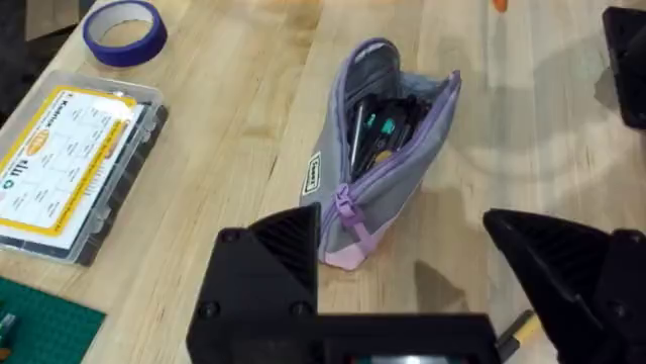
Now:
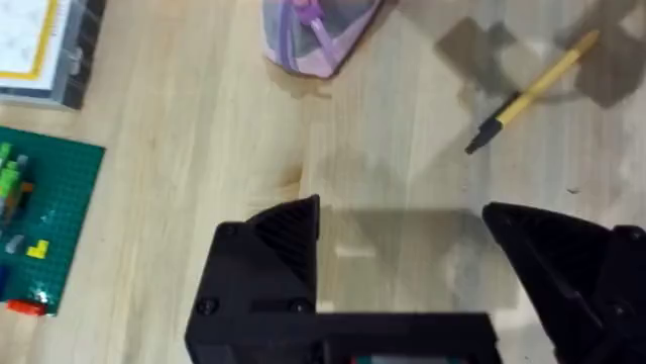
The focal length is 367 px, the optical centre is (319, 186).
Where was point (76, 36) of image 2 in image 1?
[108, 198]
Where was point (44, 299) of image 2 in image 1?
out of view
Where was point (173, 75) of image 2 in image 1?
[196, 244]
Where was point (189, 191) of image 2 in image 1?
out of view
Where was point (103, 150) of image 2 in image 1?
[104, 316]
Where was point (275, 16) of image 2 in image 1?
hidden
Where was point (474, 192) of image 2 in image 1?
out of view
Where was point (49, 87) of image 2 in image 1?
[68, 247]
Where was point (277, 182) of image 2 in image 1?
out of view
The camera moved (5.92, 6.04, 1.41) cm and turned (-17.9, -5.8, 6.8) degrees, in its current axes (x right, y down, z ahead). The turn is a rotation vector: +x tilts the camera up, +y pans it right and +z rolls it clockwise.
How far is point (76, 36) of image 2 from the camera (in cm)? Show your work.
Same point in image 1: (108, 198)
Lens distortion: small
Without the rotation = (108, 198) rotated by (17.9, 5.8, -6.8) degrees = (146, 106)
Disparity in x = 146 - 76 = 70 px
Pixels from centre = 146 - 319 = -173 px
Depth = (focal length * move right - pixels from centre * move ahead) / disparity = (367 * 5.92 - (-173) * 1.41) / 70 = (2172.64 - (-243.93)) / 70 = 2416.57 / 70 = 34.5 cm
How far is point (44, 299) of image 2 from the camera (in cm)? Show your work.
Same point in image 1: out of view, so can't triangulate
Depth by eye ~ 33.3 cm
